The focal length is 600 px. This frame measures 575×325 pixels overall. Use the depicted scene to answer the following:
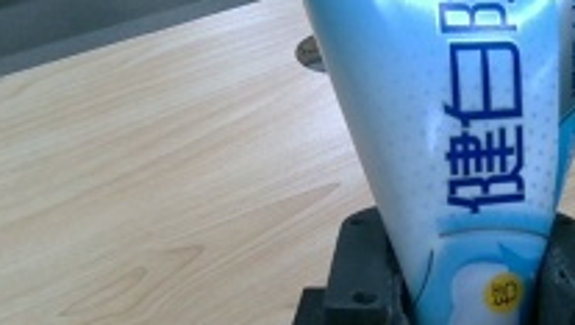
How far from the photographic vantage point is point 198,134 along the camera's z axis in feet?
1.098

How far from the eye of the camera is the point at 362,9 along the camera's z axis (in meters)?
0.072

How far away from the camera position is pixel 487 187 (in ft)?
0.225

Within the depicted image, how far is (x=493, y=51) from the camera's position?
0.068 m

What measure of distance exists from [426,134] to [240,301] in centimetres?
19.4

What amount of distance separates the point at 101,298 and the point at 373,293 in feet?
0.683

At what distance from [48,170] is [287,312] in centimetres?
15.1

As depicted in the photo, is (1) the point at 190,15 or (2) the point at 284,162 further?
(1) the point at 190,15

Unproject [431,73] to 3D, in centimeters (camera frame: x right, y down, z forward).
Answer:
(1.7, -1.0, 6.9)

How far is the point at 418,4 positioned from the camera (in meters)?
0.070

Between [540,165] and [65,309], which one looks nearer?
[540,165]

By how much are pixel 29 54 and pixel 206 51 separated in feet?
4.346

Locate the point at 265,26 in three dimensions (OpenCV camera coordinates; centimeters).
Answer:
(-1.2, -8.9, 41.6)

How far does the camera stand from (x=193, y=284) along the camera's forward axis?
259 millimetres

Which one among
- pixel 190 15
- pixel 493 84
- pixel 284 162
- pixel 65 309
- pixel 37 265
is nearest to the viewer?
pixel 493 84

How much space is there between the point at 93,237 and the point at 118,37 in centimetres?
140.9

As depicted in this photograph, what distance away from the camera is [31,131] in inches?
13.70

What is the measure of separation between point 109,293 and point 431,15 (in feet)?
0.728

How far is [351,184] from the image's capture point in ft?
0.971

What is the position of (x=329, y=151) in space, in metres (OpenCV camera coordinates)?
(0.023, -0.005, 0.315)

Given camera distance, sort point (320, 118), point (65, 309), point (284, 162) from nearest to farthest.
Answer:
point (65, 309) → point (284, 162) → point (320, 118)

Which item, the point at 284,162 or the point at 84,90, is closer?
the point at 284,162

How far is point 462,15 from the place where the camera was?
2.72 inches
